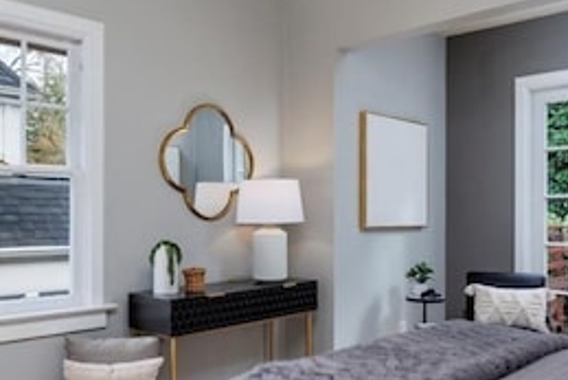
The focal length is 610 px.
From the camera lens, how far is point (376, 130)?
3.86 meters

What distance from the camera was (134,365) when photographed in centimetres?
259

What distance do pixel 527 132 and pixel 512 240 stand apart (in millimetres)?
743

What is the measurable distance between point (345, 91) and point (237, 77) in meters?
0.63

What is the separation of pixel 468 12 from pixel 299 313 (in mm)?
1738

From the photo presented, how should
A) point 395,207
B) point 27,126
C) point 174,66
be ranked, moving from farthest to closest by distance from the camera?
point 395,207, point 174,66, point 27,126

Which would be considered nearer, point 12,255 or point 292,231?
point 12,255

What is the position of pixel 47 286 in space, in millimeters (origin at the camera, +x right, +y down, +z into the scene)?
(-1084, 458, 2921)

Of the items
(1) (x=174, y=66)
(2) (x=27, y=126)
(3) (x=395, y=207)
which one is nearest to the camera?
(2) (x=27, y=126)

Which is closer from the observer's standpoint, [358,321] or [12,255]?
[12,255]

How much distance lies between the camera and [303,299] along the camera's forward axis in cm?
332

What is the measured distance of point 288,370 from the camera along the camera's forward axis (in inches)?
62.6

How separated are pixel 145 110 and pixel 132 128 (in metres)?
0.12

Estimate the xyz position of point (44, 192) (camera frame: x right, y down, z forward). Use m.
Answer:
(-1.08, 0.02, 2.91)

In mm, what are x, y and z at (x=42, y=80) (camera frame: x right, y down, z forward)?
(-1068, -482, 2891)

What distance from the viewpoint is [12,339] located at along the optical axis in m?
2.71

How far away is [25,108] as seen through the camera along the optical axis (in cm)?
277

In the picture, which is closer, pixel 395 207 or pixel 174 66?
pixel 174 66

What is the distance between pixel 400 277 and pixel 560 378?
7.38 feet

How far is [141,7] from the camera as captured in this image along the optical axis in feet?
10.6

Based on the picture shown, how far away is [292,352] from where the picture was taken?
3.37m

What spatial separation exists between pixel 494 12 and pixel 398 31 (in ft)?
1.76

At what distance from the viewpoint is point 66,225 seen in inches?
118
